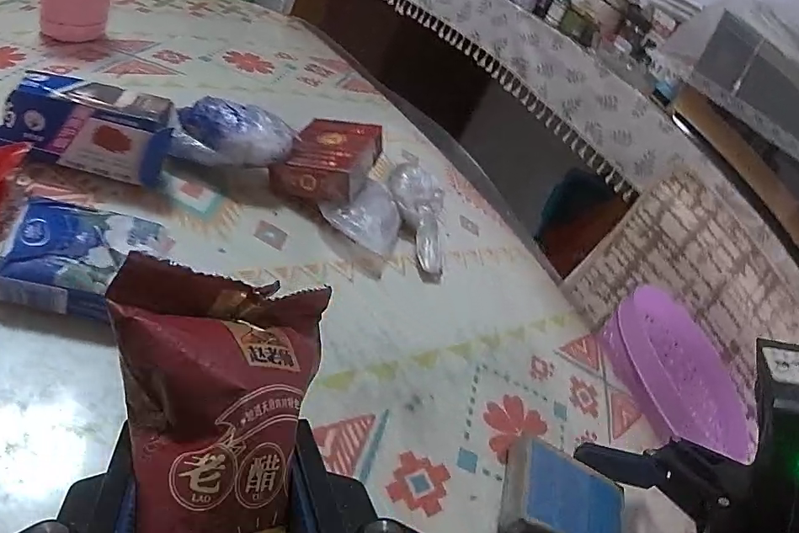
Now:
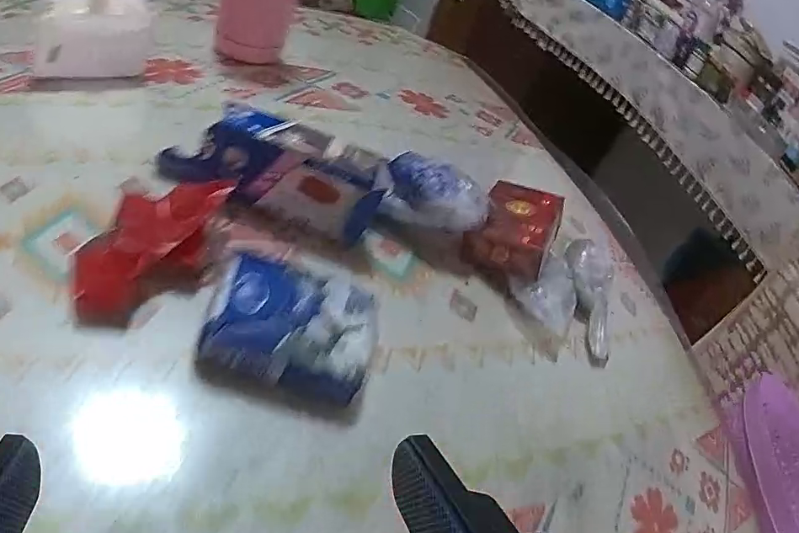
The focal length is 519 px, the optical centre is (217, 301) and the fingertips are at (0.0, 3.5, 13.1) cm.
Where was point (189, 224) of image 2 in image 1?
out of view
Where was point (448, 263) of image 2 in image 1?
[256, 198]
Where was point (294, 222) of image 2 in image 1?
[95, 174]
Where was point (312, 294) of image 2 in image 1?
[95, 228]
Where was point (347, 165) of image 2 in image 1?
[135, 111]
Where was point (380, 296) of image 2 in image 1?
[176, 230]
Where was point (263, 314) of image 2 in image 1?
[45, 250]
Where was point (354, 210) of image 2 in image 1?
[146, 153]
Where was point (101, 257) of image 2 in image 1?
out of view
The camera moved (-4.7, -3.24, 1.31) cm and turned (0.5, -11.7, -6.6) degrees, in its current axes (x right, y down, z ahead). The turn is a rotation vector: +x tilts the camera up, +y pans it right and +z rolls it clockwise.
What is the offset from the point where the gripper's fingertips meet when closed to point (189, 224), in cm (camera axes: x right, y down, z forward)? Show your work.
In image 1: out of view, so can't triangulate
Estimated depth ≈ 25.9 cm
Right of the camera = (x - centre x) × depth / focal length = (189 - 217) × 25.9 / 519 = -1.4 cm
Down from the camera = (y - centre y) × depth / focal length = (224 - 301) × 25.9 / 519 = -3.8 cm
Offset = (right, down, depth) - fingertips = (-1.4, -3.8, 25.9) - (0.0, 3.5, 13.1) = (-1.4, -7.3, 12.8) cm
Between the fingers? no
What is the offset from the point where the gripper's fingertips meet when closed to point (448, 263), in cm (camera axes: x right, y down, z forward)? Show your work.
In image 1: (256, 198)
Lens distortion: too large to triangulate
Estimated depth ≈ 30.5 cm
Right of the camera ≈ 14.6 cm
Down from the camera ≈ -2.4 cm
Offset = (right, down, depth) - fingertips = (14.6, -2.4, 30.5) - (0.0, 3.5, 13.1) = (14.6, -5.9, 17.4) cm
Between the fingers? no
